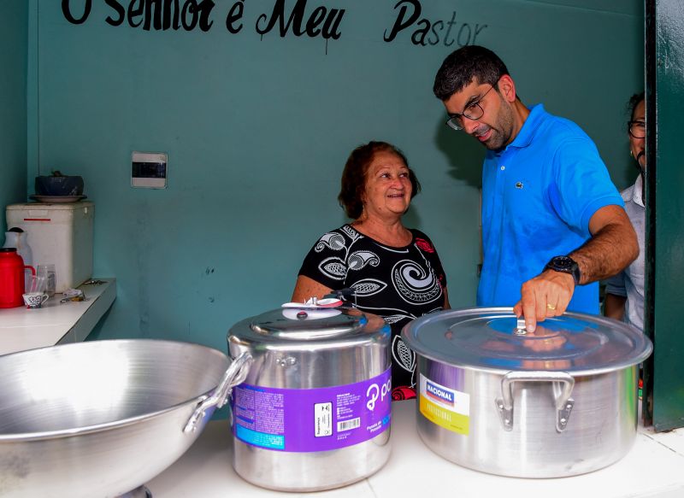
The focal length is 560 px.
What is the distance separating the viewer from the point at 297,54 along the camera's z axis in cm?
303

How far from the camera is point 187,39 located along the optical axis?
286 centimetres

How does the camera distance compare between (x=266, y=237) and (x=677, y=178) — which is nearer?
(x=677, y=178)

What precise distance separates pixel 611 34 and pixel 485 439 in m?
3.57

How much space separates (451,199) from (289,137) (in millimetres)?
1042

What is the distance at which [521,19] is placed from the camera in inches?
134

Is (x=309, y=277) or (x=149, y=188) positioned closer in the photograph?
(x=309, y=277)

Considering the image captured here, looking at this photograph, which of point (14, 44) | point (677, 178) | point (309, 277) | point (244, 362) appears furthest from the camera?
point (14, 44)

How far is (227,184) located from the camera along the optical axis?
297 centimetres

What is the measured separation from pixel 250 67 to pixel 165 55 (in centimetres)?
43

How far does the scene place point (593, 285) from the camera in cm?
179

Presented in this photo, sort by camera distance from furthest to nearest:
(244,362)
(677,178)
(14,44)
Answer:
(14,44) > (677,178) > (244,362)

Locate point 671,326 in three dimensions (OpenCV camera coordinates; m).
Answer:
(0.65, 0.15, 1.10)

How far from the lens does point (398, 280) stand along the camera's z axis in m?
2.09

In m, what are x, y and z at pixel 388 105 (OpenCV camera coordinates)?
(0.27, -0.83, 3.21)

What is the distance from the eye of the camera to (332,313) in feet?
3.01

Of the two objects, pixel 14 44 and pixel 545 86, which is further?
pixel 545 86

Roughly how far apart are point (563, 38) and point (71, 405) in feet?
11.7

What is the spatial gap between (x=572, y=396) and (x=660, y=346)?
39cm

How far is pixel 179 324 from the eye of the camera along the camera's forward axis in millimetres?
2953

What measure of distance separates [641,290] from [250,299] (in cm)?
189

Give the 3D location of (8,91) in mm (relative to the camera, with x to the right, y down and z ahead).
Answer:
(-1473, -696, 2467)

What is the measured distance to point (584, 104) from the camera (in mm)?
3588
